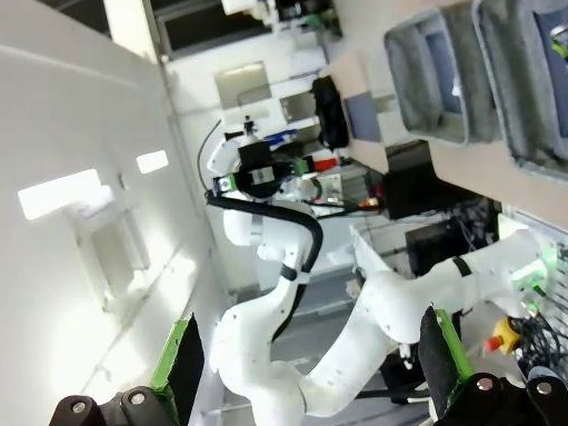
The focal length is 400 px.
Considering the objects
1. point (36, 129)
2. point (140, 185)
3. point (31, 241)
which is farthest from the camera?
point (140, 185)

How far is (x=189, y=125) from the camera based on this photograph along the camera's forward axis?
596.5 centimetres

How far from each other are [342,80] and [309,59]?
3804mm

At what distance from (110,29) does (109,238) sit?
13.231 ft

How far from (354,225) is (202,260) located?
2904 mm

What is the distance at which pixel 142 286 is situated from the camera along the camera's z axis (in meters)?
3.282

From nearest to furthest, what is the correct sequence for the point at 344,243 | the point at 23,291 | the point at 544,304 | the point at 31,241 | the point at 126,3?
the point at 544,304 → the point at 23,291 → the point at 31,241 → the point at 344,243 → the point at 126,3

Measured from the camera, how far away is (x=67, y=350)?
1.953m

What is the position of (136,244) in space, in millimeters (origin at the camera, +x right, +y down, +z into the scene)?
(-1266, 266, 3347)

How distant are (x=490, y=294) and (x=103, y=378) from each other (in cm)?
222.1

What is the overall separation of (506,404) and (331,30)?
16.574 feet

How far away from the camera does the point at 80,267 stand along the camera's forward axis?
93.84 inches

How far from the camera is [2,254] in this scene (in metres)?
1.669

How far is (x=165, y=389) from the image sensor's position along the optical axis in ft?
0.337

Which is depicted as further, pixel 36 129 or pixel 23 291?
pixel 36 129

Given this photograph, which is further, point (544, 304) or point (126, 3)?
point (126, 3)

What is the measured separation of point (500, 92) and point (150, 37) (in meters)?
5.950

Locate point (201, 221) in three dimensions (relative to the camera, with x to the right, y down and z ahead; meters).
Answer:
(-1.173, 0.126, 5.760)

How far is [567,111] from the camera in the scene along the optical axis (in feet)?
1.331

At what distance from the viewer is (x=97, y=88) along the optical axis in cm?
338.4

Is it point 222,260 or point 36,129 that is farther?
point 222,260

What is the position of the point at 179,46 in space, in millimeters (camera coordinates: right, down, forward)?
(-1579, -2541, 5736)

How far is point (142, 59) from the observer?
16.419 ft
